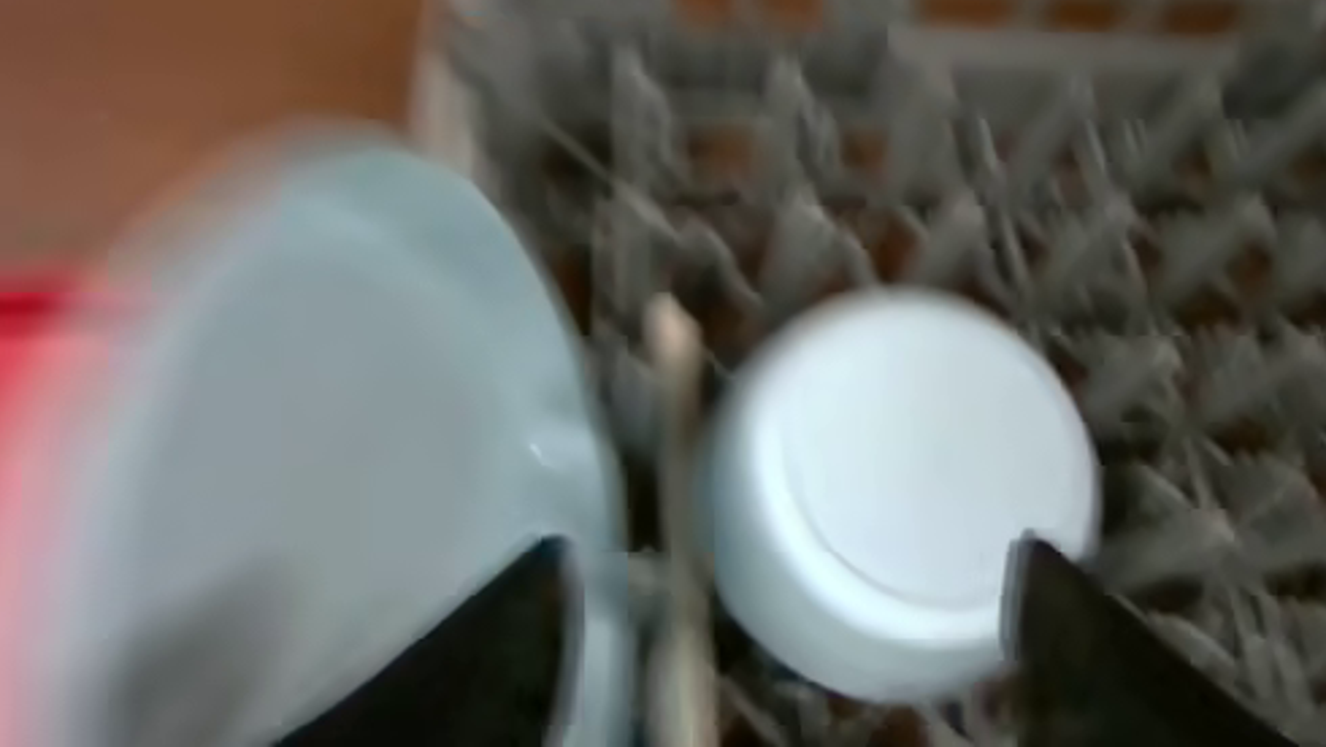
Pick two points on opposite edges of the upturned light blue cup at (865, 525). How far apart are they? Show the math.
Real size ≈ 11.4 cm
Edge pixels: (768, 654), (1014, 331)
Size in the image = √((1014 − 768)² + (654 − 331)²) = 406 px
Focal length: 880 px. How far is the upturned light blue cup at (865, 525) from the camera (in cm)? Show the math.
Depth = focal length × real size ÷ size in the image = 880 × 11.4 ÷ 406 = 24.7 cm
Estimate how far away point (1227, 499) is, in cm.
31.9
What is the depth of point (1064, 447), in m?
0.24
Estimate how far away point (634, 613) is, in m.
0.27
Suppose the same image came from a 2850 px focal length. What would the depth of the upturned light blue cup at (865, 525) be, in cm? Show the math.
Depth = focal length × real size ÷ size in the image = 2850 × 11.4 ÷ 406 = 80.0 cm
